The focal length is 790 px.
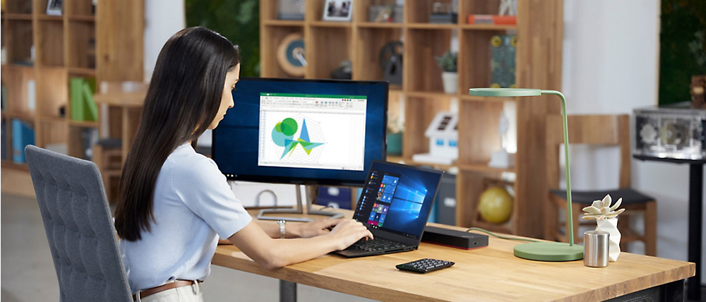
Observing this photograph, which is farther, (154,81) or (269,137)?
(269,137)

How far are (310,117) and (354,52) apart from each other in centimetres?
252

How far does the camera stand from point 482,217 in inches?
188

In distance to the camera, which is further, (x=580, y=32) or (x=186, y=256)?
(x=580, y=32)

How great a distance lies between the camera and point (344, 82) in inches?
97.9

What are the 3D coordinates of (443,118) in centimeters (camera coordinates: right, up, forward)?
(56, 20, 490)

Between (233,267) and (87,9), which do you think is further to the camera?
(87,9)

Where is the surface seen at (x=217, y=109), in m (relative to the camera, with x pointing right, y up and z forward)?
(-0.31, 0.10, 1.83)

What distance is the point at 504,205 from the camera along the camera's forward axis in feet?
15.2

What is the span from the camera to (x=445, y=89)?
477 cm

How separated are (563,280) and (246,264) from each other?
2.57 feet

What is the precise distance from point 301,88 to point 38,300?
92.1 inches

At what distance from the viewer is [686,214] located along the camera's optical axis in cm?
432

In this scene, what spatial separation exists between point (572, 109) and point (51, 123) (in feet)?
16.2

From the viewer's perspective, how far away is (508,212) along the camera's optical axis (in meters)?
4.66

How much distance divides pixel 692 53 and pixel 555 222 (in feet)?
3.79

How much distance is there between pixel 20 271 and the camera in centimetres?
462

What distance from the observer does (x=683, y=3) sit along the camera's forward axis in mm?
4188

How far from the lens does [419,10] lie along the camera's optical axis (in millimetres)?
4824

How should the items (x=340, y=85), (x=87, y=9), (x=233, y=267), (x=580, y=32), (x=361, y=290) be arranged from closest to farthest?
1. (x=361, y=290)
2. (x=233, y=267)
3. (x=340, y=85)
4. (x=580, y=32)
5. (x=87, y=9)

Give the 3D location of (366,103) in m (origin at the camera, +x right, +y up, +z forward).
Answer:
(0.04, 0.15, 2.49)

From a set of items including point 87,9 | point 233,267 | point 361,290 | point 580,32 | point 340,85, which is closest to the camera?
point 361,290

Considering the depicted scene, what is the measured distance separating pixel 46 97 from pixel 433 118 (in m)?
3.99
